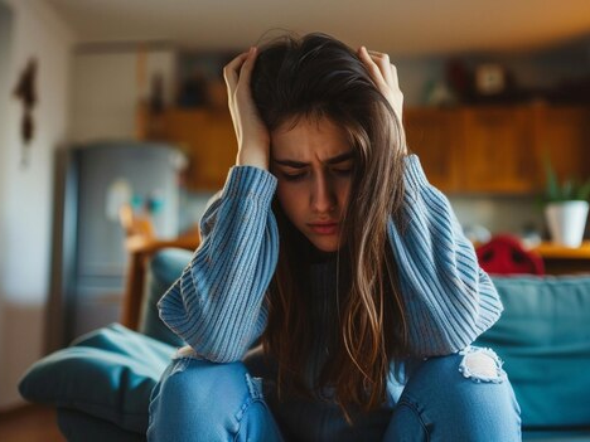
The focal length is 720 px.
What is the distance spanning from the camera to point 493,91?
5.22 m

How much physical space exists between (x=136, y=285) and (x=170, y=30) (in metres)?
3.13

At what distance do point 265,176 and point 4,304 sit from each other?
3173 mm

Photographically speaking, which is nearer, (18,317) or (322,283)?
(322,283)

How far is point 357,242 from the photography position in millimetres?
1074

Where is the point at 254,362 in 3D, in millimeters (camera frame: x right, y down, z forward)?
(-73, 251, 1277)

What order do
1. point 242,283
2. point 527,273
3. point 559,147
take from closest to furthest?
point 242,283
point 527,273
point 559,147

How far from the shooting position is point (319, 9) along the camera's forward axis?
4.54 metres

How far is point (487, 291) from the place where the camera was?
1.16 metres

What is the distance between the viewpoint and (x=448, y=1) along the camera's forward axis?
4415 mm

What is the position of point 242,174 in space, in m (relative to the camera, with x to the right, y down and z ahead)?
(-0.08, -0.07, 1.11)

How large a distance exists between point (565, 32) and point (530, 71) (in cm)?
54

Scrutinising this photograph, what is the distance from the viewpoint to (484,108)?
16.8 feet

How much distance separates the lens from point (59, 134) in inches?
191

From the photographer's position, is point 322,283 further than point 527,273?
No

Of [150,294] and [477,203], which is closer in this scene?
[150,294]

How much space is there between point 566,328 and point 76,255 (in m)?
3.70

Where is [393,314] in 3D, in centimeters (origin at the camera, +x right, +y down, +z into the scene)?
(16, 15, 115)

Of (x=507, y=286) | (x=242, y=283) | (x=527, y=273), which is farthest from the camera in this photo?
(x=527, y=273)

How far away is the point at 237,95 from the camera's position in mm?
1192

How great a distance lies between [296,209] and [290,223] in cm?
10

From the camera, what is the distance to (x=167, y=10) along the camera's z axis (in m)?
4.57

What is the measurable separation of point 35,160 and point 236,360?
3.67 m
